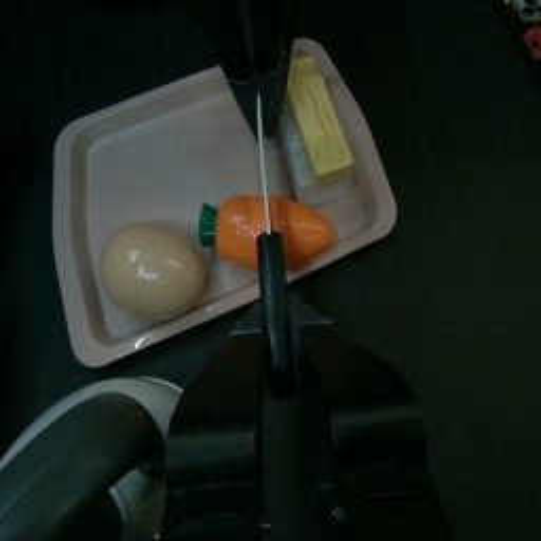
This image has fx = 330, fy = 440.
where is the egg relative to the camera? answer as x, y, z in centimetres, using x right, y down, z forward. [-7.1, -0.1, 19.2]
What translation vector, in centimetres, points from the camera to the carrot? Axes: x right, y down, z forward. [-2.2, -2.0, 20.6]
